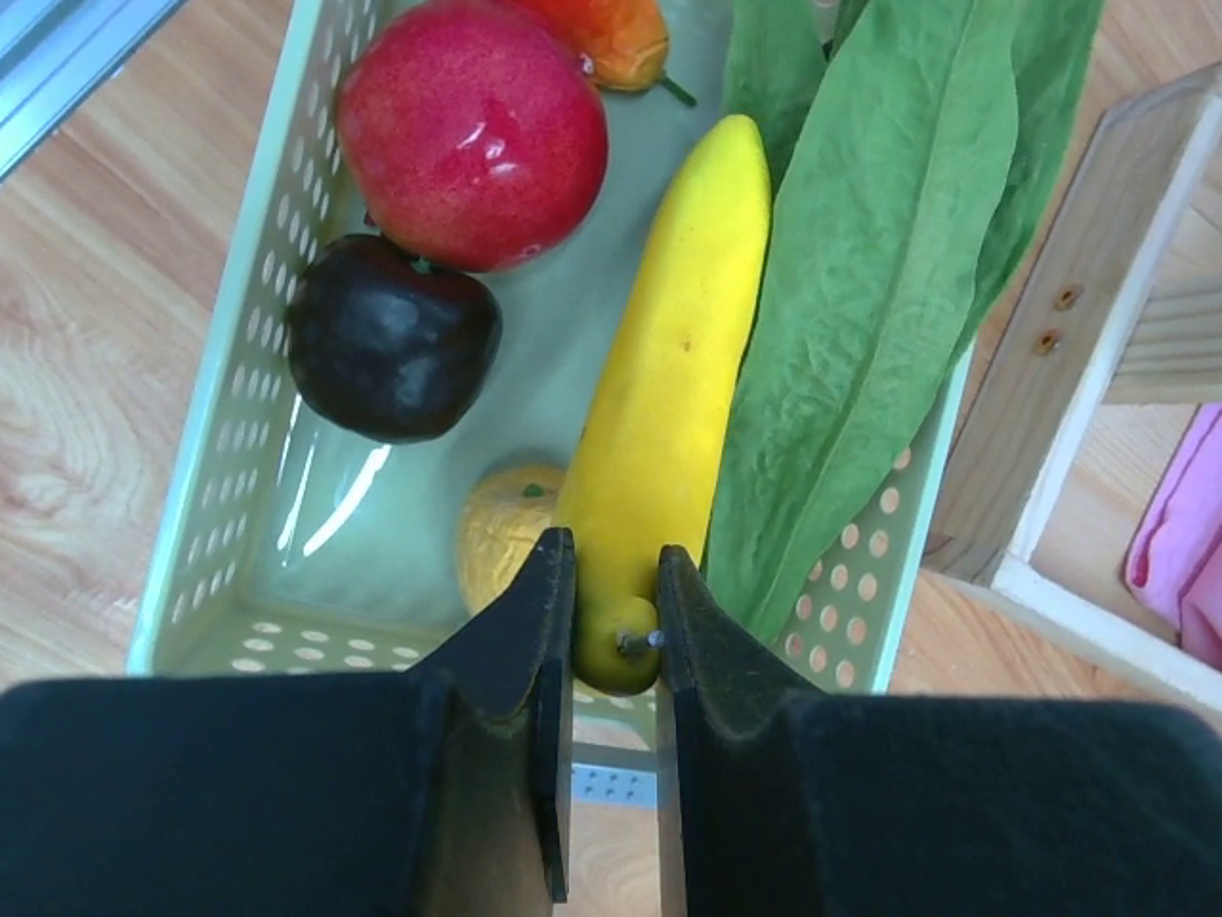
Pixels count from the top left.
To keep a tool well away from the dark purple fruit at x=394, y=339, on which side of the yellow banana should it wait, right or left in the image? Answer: right
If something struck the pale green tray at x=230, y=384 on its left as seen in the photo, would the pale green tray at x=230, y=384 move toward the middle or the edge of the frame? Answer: the middle
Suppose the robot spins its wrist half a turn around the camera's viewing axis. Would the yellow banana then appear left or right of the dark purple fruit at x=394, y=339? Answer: left
